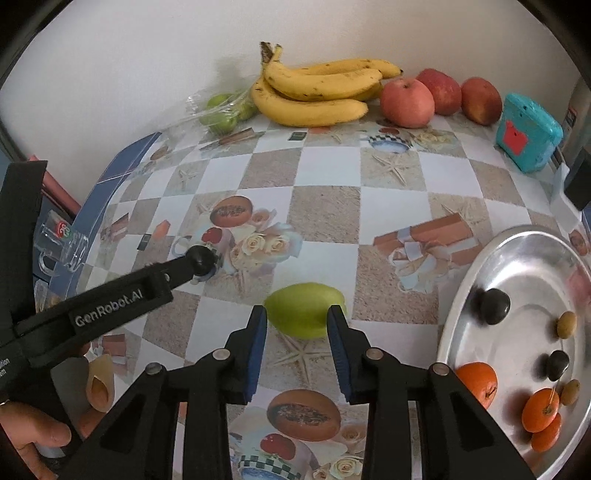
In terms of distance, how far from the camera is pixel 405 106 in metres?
0.198

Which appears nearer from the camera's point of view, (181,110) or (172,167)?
(172,167)

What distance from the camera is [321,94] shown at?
0.229 metres

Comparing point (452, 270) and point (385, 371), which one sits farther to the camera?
point (452, 270)

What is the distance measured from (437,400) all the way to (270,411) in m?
0.127

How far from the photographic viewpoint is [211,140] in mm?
323

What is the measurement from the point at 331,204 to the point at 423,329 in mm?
132

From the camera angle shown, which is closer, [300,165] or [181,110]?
[300,165]

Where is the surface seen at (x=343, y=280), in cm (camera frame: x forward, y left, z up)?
(16.9, -3.7, -2.0)

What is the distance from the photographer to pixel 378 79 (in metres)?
0.210

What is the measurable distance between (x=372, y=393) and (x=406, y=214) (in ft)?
0.523

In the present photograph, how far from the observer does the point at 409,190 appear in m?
0.188

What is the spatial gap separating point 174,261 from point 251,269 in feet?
0.232

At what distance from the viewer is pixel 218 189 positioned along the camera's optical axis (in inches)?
9.90

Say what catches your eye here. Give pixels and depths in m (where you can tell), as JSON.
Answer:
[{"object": "green fruit", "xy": [304, 308], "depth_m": 0.109}, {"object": "teal box", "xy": [528, 133]}, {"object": "silver tray", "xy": [454, 314], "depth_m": 0.108}]

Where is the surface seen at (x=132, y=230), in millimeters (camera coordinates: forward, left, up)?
(271, 238, 34)

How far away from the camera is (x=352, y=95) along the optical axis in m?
0.228

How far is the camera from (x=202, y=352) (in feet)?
0.552
